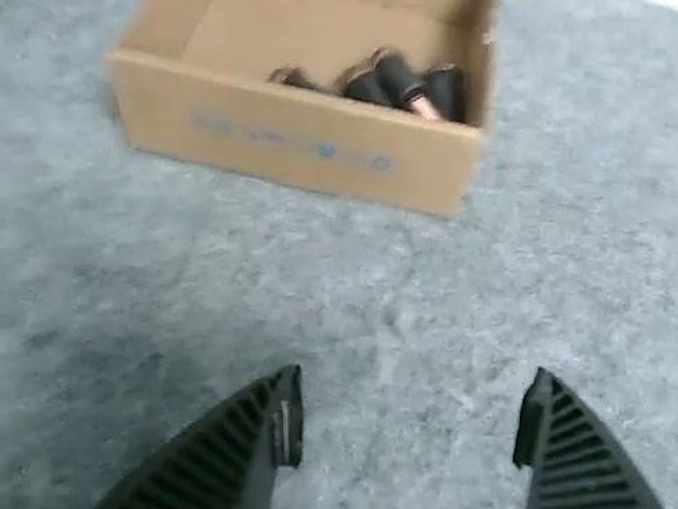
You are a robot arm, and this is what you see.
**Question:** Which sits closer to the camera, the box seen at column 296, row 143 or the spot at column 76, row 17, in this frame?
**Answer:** box seen at column 296, row 143

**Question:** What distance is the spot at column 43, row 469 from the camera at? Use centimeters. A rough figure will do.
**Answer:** 20

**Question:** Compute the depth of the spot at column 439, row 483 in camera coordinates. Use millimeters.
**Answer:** 211

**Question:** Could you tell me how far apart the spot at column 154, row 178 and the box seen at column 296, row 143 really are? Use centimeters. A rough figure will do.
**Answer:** 7

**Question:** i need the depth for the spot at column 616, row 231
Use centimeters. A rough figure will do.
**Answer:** 28

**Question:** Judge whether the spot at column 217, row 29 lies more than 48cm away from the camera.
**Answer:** No

